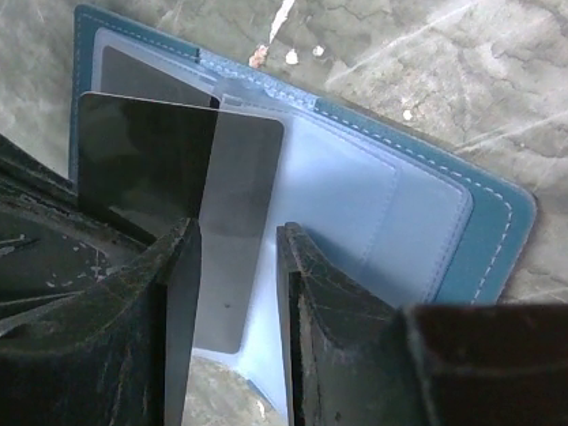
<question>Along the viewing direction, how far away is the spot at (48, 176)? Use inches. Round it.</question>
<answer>6</answer>
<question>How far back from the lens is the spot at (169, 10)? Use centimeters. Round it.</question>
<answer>16</answer>
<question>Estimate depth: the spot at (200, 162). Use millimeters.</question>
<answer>154</answer>
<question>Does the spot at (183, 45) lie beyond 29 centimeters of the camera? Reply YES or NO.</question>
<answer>NO</answer>
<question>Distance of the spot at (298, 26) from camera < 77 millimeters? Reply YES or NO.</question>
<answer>NO</answer>
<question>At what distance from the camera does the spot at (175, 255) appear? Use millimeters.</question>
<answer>112</answer>
